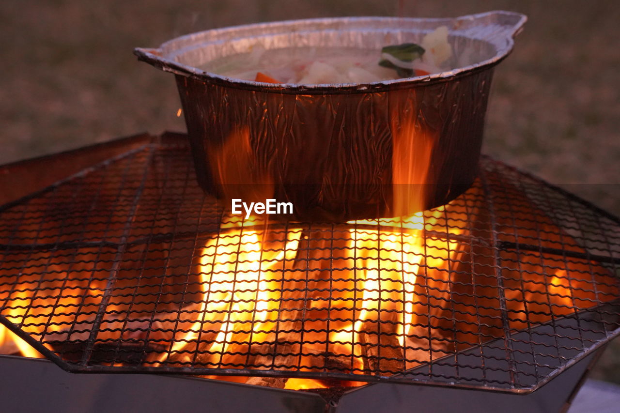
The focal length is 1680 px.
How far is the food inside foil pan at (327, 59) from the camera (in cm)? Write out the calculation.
Opposite edges: (203, 69), (450, 43)
Actual size: about 12.4 cm
Size in the image = sqrt((450 - 203)^2 + (69 - 43)^2) = 248 px
Distance from the camera = focal length * actual size / size in the image = 1680 * 12.4 / 248 = 84.0 cm
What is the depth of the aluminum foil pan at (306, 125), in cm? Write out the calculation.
Opposite edges: (134, 52), (515, 40)
Actual size: about 18.1 cm
Size in the image = sqrt((515 - 134)^2 + (52 - 40)^2) = 381 px
Distance from the camera = focal length * actual size / size in the image = 1680 * 18.1 / 381 = 79.8 cm
